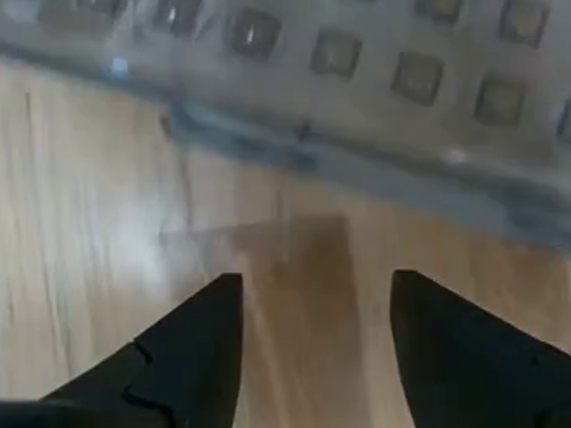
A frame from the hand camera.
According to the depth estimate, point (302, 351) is 12 centimetres from the camera.
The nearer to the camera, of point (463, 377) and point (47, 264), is point (463, 377).
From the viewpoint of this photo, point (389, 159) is 12 centimetres away.
